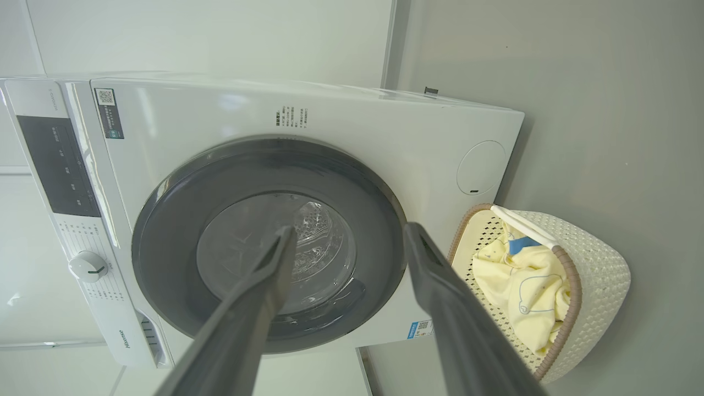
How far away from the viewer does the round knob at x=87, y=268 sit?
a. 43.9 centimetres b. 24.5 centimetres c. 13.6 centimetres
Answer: a.
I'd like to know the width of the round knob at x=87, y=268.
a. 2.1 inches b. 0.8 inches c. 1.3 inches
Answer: a.
